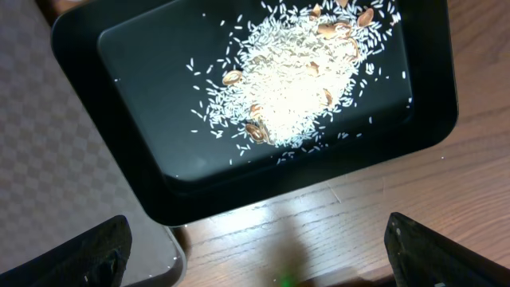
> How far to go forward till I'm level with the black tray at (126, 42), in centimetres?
Ignoring sideways offset, the black tray at (126, 42) is ahead of the fingertips along the tool axis by 16.2cm.
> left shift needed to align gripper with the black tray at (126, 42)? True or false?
true
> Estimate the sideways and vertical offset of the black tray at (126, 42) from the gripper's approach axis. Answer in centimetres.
The alignment correction needed for the black tray at (126, 42) in the tool frame is 10.9cm left and 5.8cm up.
